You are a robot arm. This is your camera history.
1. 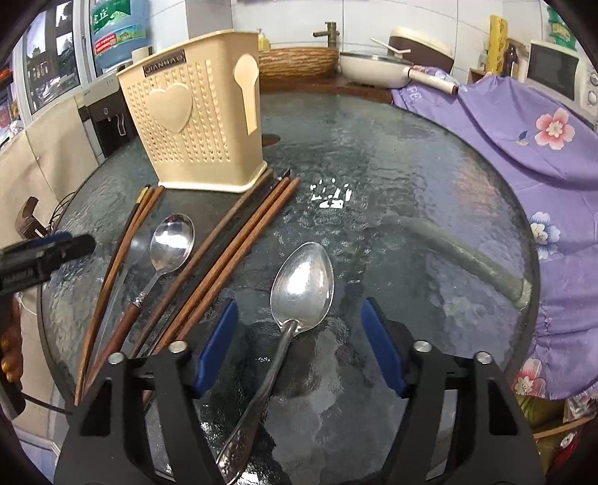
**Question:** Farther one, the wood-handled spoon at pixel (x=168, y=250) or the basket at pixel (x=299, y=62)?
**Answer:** basket

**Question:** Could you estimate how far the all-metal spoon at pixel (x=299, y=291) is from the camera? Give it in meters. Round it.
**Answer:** 0.13

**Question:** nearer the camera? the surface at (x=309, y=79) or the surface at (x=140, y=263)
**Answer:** surface at (x=140, y=263)

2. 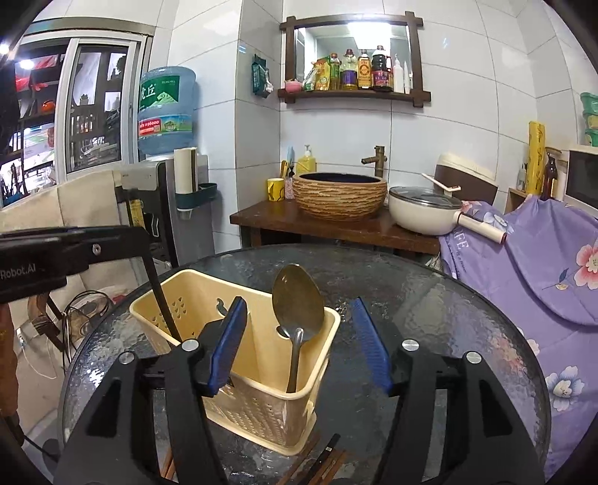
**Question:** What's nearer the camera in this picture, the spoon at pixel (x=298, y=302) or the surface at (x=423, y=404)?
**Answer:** surface at (x=423, y=404)

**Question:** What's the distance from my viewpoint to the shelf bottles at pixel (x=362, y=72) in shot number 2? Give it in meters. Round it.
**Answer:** 0.83

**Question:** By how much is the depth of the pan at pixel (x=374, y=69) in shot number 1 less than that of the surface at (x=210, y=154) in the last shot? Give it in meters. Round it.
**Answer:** 0.34

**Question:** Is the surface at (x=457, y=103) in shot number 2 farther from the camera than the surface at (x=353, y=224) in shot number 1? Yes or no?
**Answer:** Yes

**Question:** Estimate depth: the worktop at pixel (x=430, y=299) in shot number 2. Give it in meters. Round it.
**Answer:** 0.39

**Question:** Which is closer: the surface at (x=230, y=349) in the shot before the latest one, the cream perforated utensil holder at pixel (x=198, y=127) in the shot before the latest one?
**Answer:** surface at (x=230, y=349) in the shot before the latest one

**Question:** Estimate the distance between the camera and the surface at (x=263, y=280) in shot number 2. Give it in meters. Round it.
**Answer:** 0.47

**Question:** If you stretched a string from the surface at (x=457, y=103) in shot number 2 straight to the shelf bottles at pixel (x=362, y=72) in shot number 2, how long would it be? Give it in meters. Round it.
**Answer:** 0.49

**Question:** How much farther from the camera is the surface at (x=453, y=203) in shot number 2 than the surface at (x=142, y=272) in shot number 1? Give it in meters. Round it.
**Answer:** 0.47

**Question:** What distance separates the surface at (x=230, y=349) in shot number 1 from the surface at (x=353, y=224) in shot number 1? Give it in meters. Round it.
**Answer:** 0.14

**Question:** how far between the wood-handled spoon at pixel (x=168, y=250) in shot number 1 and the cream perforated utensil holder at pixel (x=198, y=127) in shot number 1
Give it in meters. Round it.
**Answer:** 0.11

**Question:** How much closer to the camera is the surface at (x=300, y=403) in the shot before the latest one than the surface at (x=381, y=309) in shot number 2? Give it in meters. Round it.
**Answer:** 0.27

